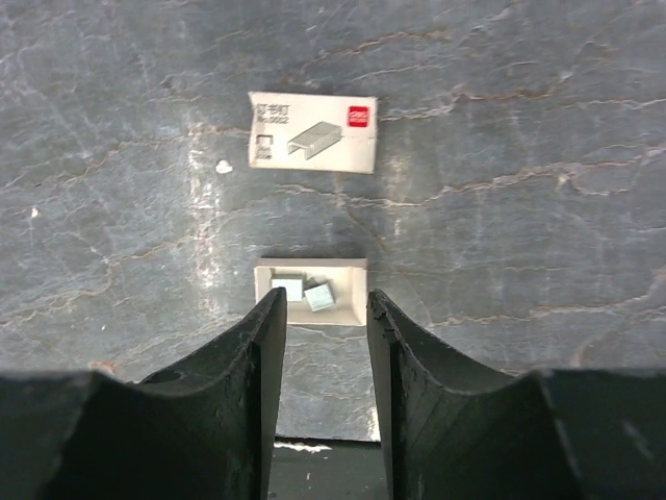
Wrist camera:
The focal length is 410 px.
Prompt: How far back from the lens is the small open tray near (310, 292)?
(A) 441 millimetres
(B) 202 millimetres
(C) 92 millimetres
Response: (B) 202 millimetres

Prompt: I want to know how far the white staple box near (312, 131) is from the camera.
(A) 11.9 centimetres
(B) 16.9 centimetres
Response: (B) 16.9 centimetres

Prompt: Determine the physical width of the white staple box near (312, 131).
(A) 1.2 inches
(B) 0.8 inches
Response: (A) 1.2 inches

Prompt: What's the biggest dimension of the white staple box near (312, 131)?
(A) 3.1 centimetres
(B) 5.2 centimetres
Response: (B) 5.2 centimetres

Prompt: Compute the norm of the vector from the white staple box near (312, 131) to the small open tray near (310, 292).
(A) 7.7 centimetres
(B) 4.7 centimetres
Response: (A) 7.7 centimetres

